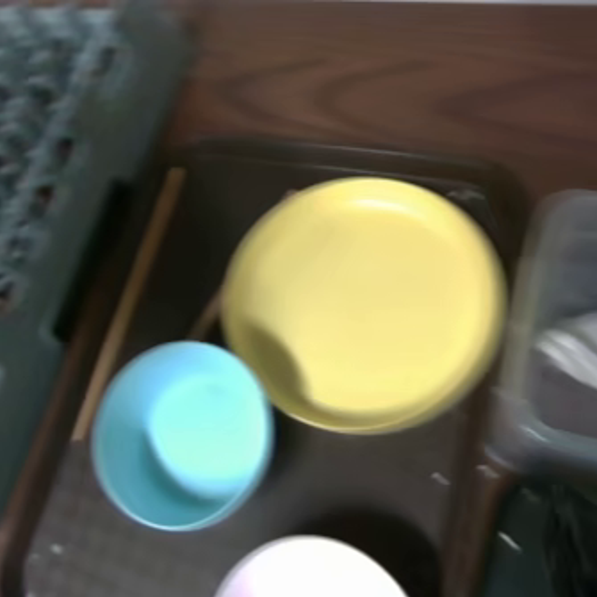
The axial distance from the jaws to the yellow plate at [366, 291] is 31 cm.
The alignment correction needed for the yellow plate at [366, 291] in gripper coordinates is 8 cm to the right and 8 cm down.
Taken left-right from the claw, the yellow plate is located 8 cm to the right.
